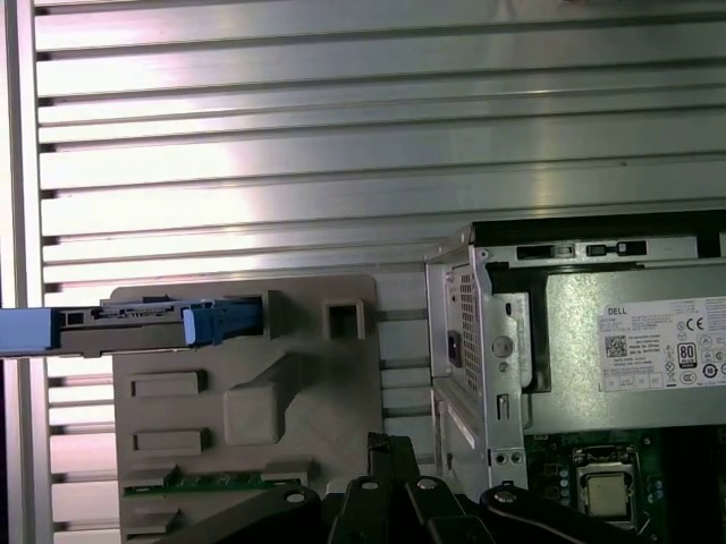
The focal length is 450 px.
quick check: point (x=576, y=472) or the disk seen at (x=137, y=323) closer to cam? Tell me briefly.

The disk seen at (x=137, y=323) sits closer.

Camera-to-point (x=57, y=101) range? Roughly is fine. Tell me briefly.

Roughly 0.38 metres from the viewpoint.

What's the depth to point (x=372, y=129)? Roughly is fine. Tell me briefly.

Approximately 0.38 metres.

I want to know how far point (x=331, y=76) is from the camera. Roughly is fine. Tell me briefly.

I'd estimate 0.38 metres.

Next: point (x=228, y=279) or point (x=677, y=355), which is closer to the camera? Tell me briefly.

I'd say point (x=677, y=355).

Say the depth of point (x=524, y=108). Roughly is fine. Tell me briefly.

About 0.38 metres from the camera.

What is the true 3D distance from point (x=372, y=129) to the disk seen at (x=137, y=323)? Roughly is fine. Tell me briefly.

Approximately 0.25 metres.

